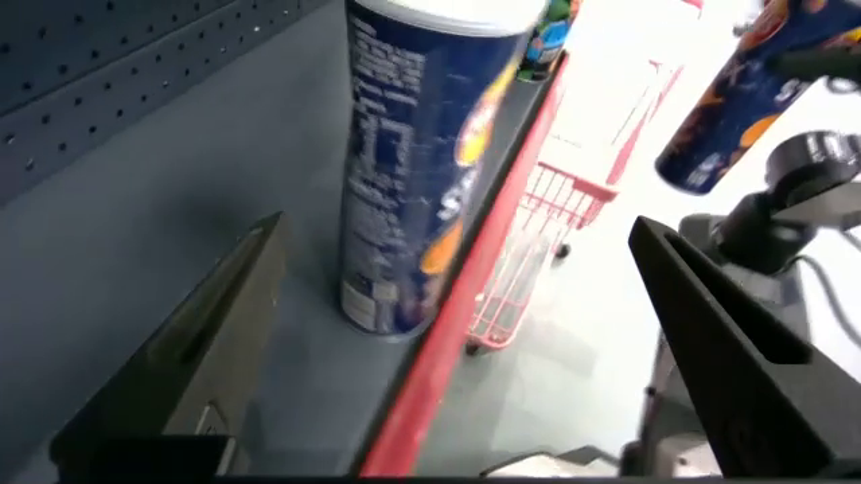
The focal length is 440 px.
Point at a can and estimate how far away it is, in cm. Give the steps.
Location: (748, 96)
Edges: (730, 60), (782, 112)
Size in pixels = sqrt((782 - 730)^2 + (112 - 60)^2) = 74 px
Actual size: about 6.5 cm
Depth = focal length * actual size / size in pixels = 440 * 6.5 / 74 = 38.6 cm
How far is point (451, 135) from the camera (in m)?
0.17
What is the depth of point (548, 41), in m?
0.48
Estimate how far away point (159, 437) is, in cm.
6.6
